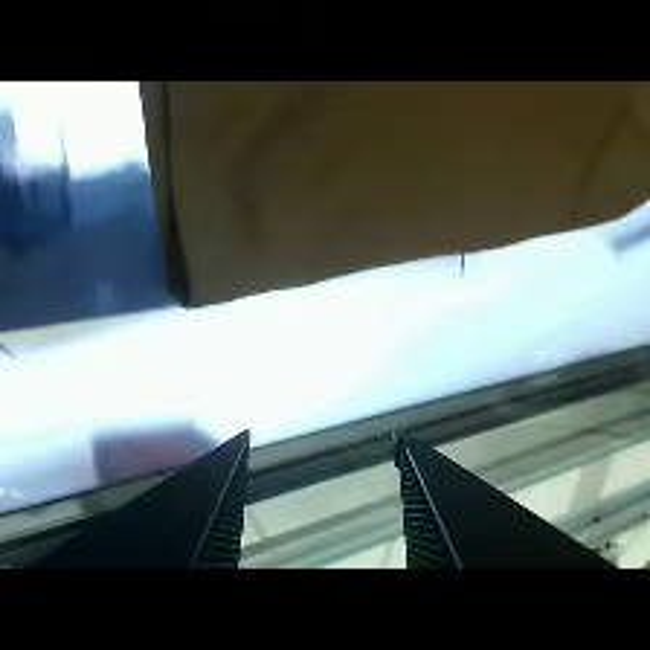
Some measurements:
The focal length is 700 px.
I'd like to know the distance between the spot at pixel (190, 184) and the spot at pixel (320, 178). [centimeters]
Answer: 6.4 centimeters.
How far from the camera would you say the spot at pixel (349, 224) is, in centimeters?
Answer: 33.2 centimeters.
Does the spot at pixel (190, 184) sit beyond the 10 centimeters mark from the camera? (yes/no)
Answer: Yes.
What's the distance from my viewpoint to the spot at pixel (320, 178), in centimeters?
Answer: 32.0 centimeters.
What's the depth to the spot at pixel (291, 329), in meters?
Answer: 0.365 meters.
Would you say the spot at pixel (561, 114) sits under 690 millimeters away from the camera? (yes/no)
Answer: Yes.
